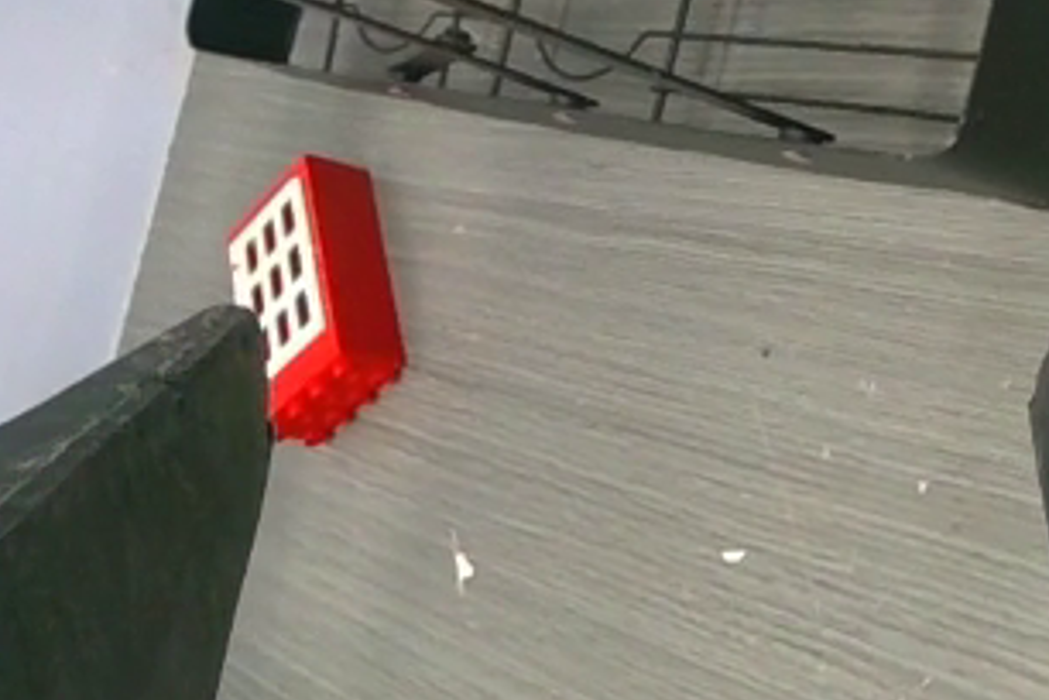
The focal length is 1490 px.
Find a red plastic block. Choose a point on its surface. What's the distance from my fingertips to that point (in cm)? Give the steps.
Where the fingertips would meet: at (647, 357), depth: about 14.9 cm
Red plastic block: at (306, 262), depth: about 58.1 cm
Ahead = object depth - fingertip depth = 58.1 - 14.9 = 43.2 cm
Right of the fingertips: about -14.2 cm
Down from the fingertips: about 1.6 cm
Total distance = sqrt(ahead^2 + right^2 + down^2) = sqrt(43.2^2 + (-14.2)^2 + 1.6^2) = 45.5 cm
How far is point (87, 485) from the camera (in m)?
0.104
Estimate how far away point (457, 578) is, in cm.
52.3
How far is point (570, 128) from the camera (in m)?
0.500
